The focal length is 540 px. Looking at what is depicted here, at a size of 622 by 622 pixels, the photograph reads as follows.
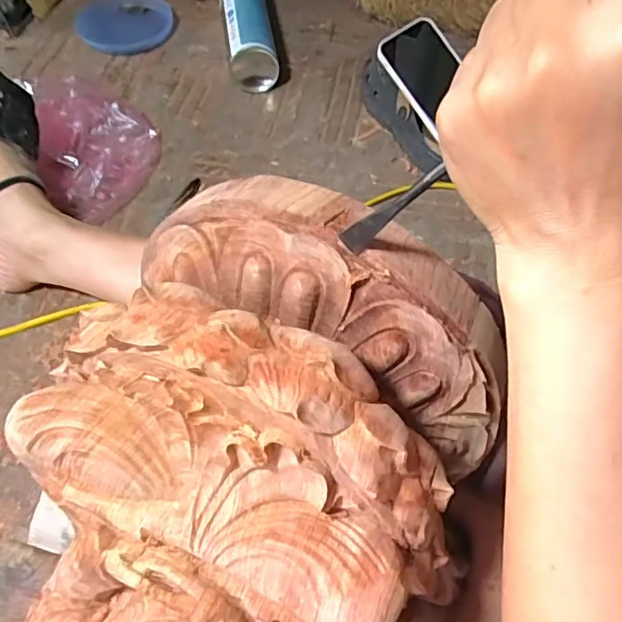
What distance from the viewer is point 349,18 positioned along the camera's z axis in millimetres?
827

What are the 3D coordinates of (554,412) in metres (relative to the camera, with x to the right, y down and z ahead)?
(0.085, 0.036, 0.185)

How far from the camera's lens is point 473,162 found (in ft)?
0.577

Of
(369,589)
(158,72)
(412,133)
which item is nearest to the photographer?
(369,589)

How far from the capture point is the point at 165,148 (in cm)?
68.5

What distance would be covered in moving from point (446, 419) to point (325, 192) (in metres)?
0.142

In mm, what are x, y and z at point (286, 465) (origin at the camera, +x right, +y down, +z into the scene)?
(-11, 71, 249)

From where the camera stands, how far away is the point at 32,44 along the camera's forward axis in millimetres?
804

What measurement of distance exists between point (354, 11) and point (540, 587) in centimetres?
85.3

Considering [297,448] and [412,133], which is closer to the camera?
[297,448]

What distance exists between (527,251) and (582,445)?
6.9 centimetres

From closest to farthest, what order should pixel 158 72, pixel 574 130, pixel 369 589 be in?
1. pixel 574 130
2. pixel 369 589
3. pixel 158 72

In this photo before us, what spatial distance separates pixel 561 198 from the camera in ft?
0.549

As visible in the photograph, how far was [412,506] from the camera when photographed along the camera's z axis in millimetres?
251

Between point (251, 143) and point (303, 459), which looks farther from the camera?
point (251, 143)

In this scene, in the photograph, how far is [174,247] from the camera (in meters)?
0.322

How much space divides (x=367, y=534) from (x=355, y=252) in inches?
5.25

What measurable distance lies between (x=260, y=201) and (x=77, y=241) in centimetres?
30.3

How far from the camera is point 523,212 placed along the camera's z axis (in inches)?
6.95

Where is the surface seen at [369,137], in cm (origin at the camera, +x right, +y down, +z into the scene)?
(7.5, -22.0, 68.3)

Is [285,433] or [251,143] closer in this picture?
[285,433]

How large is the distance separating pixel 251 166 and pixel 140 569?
51.0 cm

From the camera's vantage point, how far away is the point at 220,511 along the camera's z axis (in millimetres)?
258
